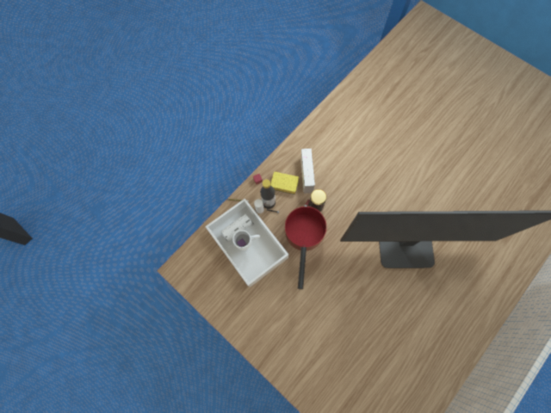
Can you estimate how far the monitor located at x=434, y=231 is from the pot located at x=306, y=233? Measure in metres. 0.51 metres
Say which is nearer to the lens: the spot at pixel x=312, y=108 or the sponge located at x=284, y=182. the sponge located at x=284, y=182
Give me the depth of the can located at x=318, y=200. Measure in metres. 1.45 metres
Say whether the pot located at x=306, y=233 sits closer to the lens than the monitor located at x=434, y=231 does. nope
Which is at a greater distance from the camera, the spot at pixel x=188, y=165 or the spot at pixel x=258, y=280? the spot at pixel x=188, y=165
